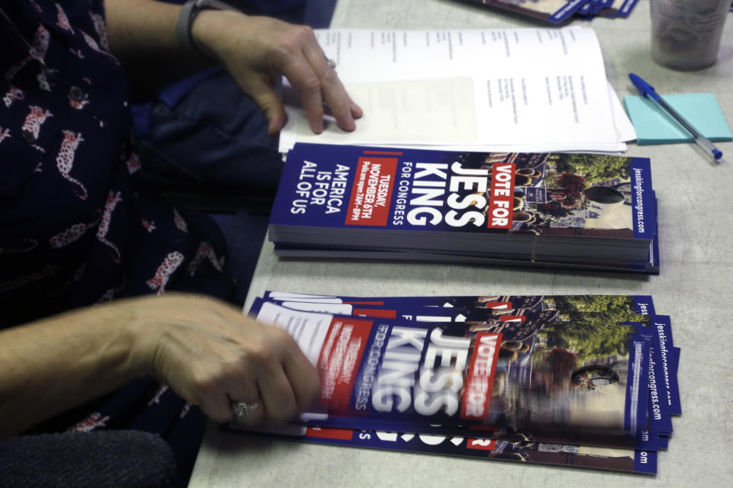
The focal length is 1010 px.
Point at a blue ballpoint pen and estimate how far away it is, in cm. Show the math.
Position in the image: (675, 116)
Endpoints: (629, 73), (720, 158)
Size in the image = sqrt((720 - 629)^2 + (158 - 73)^2) = 125 px
Real size: about 11.2 cm
Distance = focal length * real size / size in the image = 1010 * 11.2 / 125 = 90.5 cm
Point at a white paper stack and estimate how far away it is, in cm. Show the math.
Position in the image: (472, 91)
Endpoints: (289, 97), (615, 97)
Size in the image = 615 - 289 = 326 px
Real size: about 30.3 cm
Distance = focal length * real size / size in the image = 1010 * 30.3 / 326 = 93.9 cm
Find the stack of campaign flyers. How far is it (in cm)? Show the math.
Position in the image: (487, 377)
Endpoints: (249, 313), (676, 389)
Size in the image = sqrt((676 - 249)^2 + (389 - 313)^2) = 434 px
Real size: about 30.4 cm
Distance = focal length * real size / size in the image = 1010 * 30.4 / 434 = 70.7 cm
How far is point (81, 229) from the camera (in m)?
0.868
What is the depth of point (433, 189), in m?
0.812
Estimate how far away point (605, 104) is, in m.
0.911
